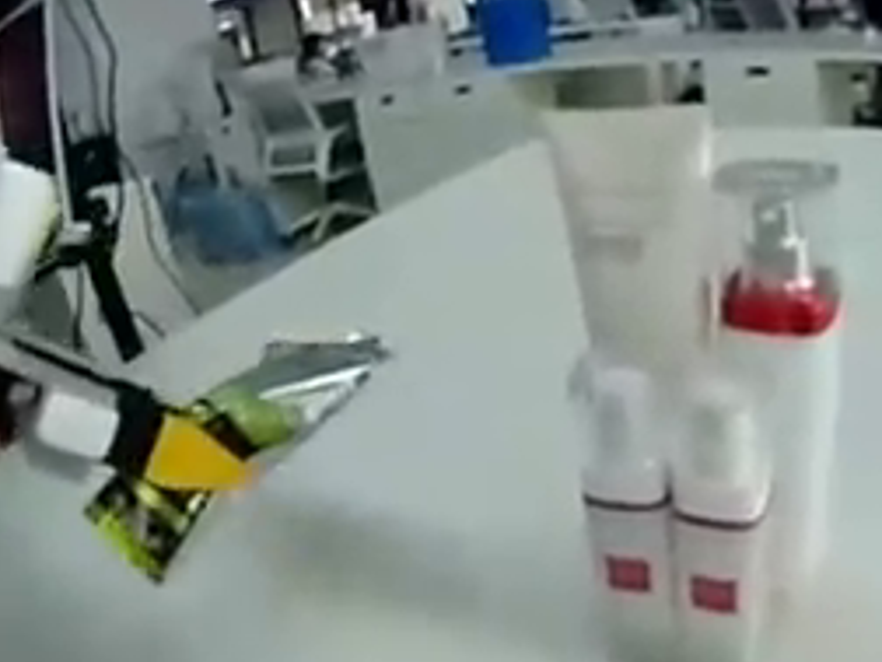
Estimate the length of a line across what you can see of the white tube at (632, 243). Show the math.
Actual span ≈ 4.7 cm
Endpoints: (572, 243), (705, 243)
Span in the image = 705 - 572 = 133 px
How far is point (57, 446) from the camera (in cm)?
23.2
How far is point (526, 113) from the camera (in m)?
2.722
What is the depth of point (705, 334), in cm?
24.9
